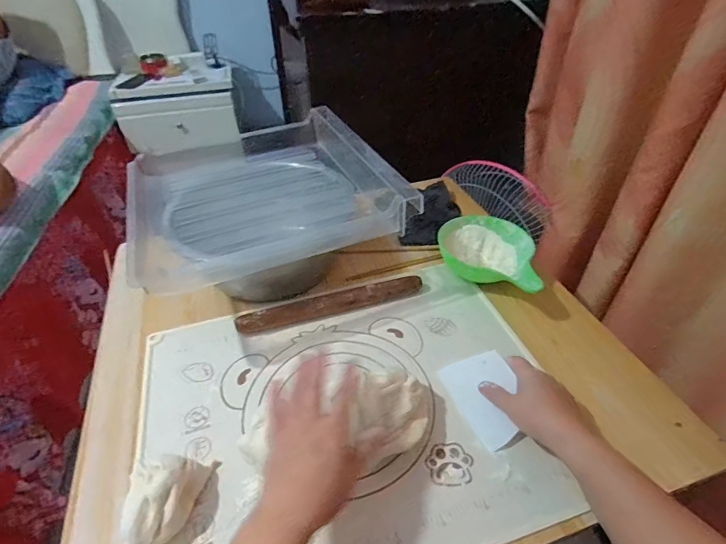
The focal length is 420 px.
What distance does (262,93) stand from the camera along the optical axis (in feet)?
6.736

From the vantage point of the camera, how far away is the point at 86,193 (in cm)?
133.3

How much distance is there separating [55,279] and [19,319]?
0.200 meters

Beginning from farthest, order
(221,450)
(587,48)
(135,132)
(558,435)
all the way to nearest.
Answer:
(135,132), (587,48), (221,450), (558,435)

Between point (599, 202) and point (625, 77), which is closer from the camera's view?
point (625, 77)

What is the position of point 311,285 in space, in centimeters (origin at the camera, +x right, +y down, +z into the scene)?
(-8.0, 2.3, 64.5)

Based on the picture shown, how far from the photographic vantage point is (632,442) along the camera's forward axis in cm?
46.4

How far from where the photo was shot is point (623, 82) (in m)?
0.647

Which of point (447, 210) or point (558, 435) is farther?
point (447, 210)

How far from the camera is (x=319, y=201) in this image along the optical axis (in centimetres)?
67.5

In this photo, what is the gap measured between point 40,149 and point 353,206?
115.7cm

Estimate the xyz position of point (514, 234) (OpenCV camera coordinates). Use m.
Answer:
(0.251, -0.061, 0.692)

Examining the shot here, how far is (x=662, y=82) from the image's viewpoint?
1.947 ft

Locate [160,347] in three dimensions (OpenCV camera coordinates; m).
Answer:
(-0.290, 0.110, 0.593)

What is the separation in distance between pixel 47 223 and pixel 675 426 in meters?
1.385

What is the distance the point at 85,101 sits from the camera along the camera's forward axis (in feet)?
5.098

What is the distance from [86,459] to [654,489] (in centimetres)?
58.1

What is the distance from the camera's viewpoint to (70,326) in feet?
3.484

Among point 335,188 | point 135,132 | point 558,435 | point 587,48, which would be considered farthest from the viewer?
point 135,132

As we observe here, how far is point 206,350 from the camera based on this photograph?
58.6 cm

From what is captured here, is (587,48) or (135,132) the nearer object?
(587,48)

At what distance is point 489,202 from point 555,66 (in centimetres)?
29.8

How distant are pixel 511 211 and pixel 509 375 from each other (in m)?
0.555
